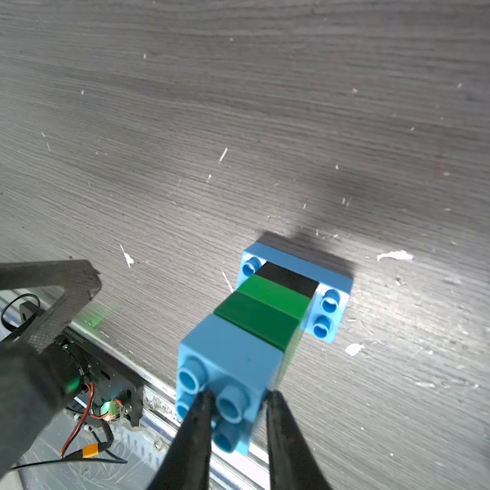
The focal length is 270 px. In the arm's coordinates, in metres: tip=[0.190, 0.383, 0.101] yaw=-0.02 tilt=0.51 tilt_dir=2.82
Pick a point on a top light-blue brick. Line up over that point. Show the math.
Top light-blue brick: pixel (227, 365)
Going straight down, the gripper lands at: (246, 403)
Error right in the picture ≈ -0.006 m
Error up in the picture ≈ 0.016 m
Picture right, in the arm's axes = (cos(yaw), sin(yaw)) = (cos(-0.02), sin(-0.02)) = (1.000, -0.020)
Picture up, in the arm's axes = (-sin(yaw), cos(yaw)) = (0.020, 1.000)
Move = error right × picture right + error up × picture up = -0.006 × (1.000, -0.020) + 0.016 × (0.020, 1.000) = (-0.006, 0.016) m
Goal = tip + move = (0.190, 0.383) + (-0.006, 0.016) = (0.184, 0.399) m
Length of the move = √((-0.006)² + 0.016²) = 0.017 m
Already lined up (within 0.02 m)? 0.017 < 0.02, so yes
